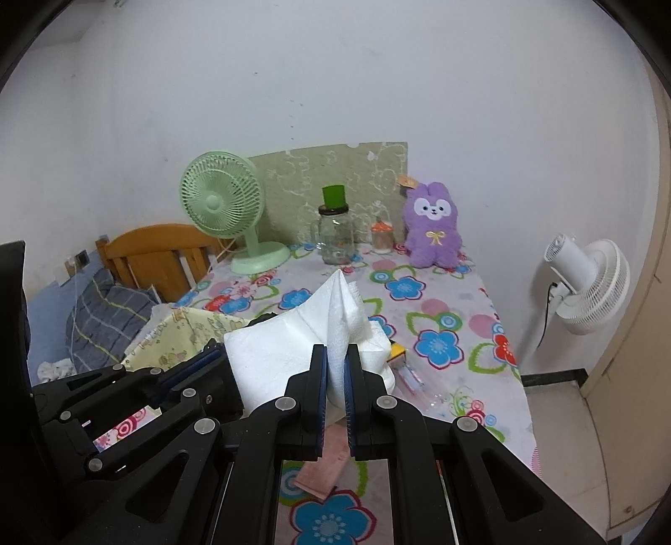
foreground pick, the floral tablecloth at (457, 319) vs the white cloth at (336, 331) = the white cloth
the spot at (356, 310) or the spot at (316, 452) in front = the spot at (316, 452)
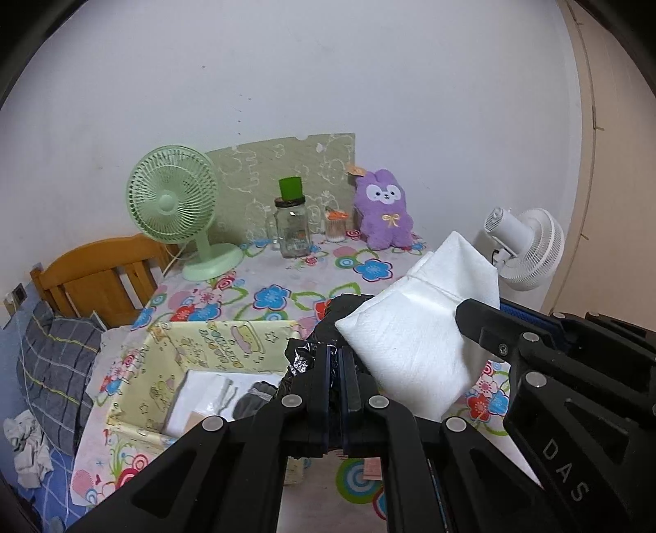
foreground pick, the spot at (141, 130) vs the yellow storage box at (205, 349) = the yellow storage box at (205, 349)
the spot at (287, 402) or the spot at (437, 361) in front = the spot at (287, 402)
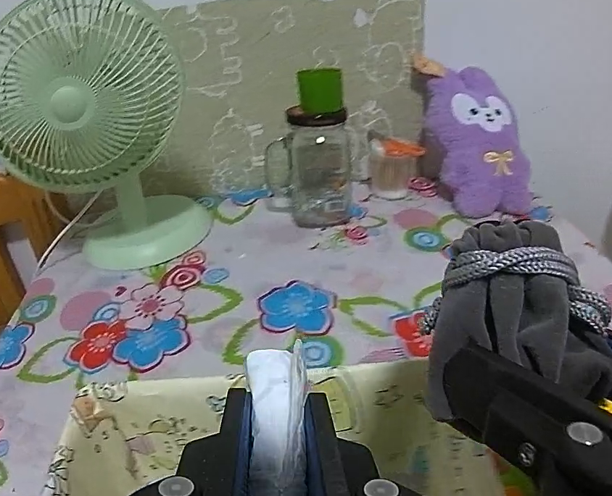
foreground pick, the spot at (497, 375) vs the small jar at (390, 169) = the spot at (497, 375)
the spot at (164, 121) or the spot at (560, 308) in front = the spot at (560, 308)
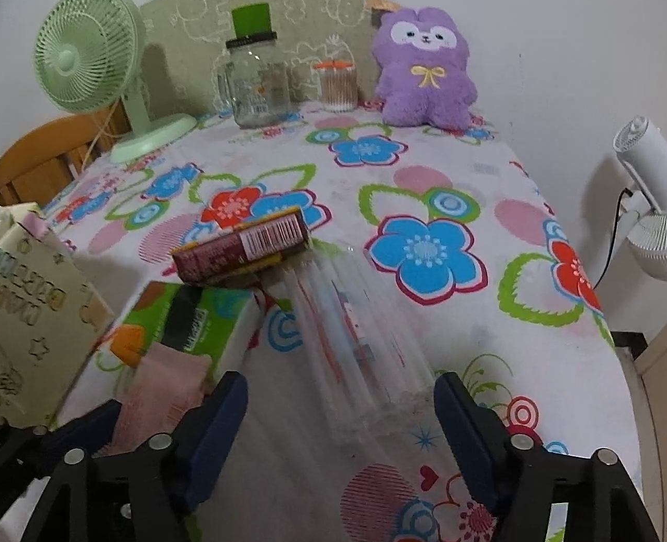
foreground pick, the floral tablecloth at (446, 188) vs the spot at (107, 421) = the spot at (107, 421)
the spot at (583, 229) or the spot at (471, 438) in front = the spot at (471, 438)
